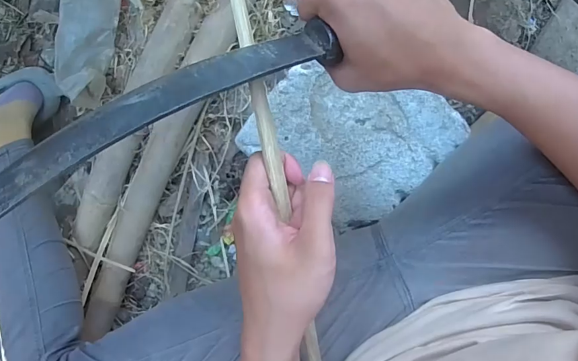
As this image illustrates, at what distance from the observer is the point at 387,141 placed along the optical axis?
433 mm

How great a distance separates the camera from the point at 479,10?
1.592 ft

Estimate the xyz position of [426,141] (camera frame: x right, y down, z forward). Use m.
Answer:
(0.150, -0.047, 0.432)

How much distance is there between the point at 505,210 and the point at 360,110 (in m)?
0.186

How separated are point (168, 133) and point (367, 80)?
0.995ft

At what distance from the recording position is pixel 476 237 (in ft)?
1.033

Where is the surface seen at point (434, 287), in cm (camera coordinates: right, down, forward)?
(12.2, 8.7, 31.8)

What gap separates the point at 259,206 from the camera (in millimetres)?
263

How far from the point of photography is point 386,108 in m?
0.427

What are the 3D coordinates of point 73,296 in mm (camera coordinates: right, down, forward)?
(-283, 138, 459)

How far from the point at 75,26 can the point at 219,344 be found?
469 millimetres

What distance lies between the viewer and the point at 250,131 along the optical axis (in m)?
0.440

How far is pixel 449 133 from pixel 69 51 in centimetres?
50.7

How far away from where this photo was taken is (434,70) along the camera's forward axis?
249 millimetres

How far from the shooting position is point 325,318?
34.4cm

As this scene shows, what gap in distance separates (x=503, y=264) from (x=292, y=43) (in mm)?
242

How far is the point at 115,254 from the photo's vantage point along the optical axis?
1.750ft
